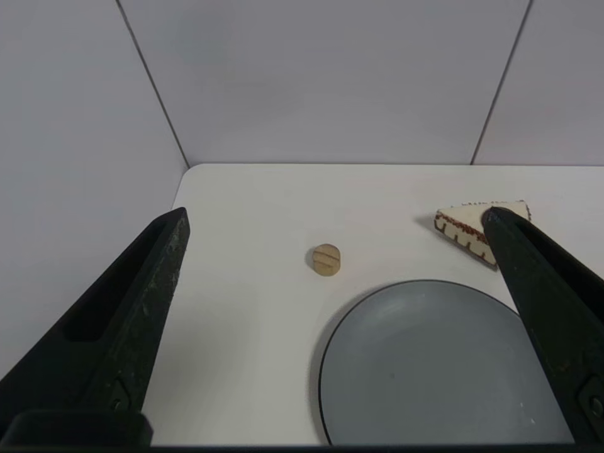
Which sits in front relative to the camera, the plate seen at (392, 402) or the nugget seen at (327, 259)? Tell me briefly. the plate
